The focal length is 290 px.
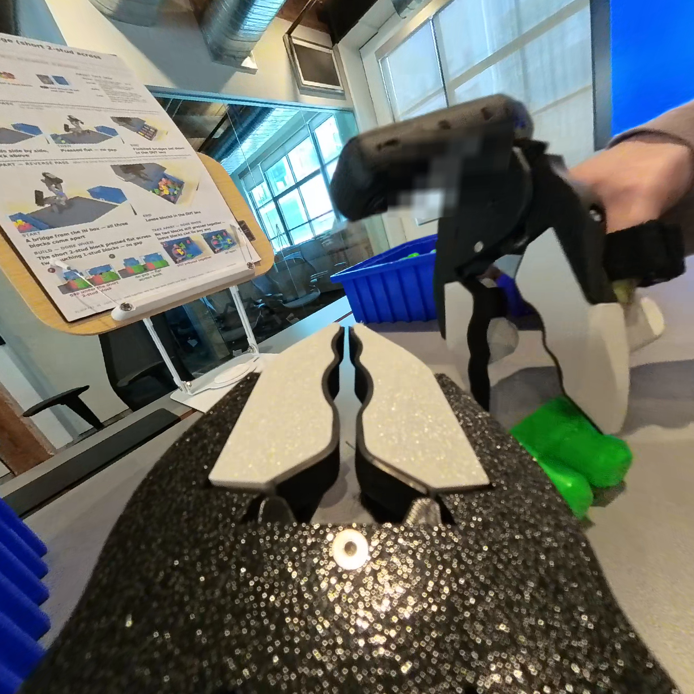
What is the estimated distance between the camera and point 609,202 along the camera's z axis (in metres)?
0.151

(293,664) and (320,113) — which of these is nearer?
(293,664)

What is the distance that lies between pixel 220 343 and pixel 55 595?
376.4cm

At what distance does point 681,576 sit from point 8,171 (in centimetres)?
65.3

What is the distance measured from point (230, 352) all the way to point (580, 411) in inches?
135.35

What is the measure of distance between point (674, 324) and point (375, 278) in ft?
1.121

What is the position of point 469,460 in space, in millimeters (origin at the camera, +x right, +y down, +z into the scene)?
(29, 27, 69)

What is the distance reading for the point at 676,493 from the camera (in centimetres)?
13.5

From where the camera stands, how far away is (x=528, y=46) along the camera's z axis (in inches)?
114.10

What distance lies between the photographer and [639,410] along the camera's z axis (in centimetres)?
18.3

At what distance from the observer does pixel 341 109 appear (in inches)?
144.80

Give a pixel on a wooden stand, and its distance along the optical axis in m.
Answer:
(233, 199), 0.526 m

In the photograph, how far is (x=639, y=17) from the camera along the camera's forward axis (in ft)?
5.340

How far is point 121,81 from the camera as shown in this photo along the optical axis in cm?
48.4

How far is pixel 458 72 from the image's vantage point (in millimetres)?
3315

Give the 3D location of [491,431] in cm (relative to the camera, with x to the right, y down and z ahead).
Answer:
(3.8, 2.2, 7.6)

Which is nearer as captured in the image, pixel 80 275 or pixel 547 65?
pixel 80 275

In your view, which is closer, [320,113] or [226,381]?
[226,381]

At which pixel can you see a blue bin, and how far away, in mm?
[386,289], 478 mm
